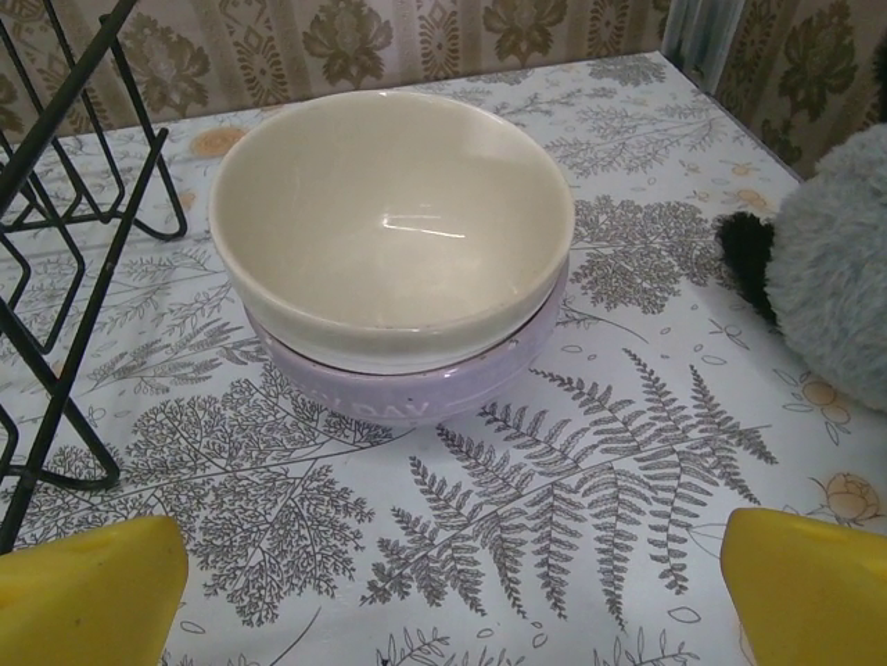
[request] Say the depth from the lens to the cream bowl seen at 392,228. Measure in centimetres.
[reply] Around 21.9 centimetres
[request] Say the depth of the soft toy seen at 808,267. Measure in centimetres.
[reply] Around 19.8 centimetres
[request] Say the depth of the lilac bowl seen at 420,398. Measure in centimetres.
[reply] Around 16.2 centimetres
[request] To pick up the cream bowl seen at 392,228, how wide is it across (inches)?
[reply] Around 4.2 inches
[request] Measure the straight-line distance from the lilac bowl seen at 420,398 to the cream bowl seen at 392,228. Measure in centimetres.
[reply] Around 8.6 centimetres
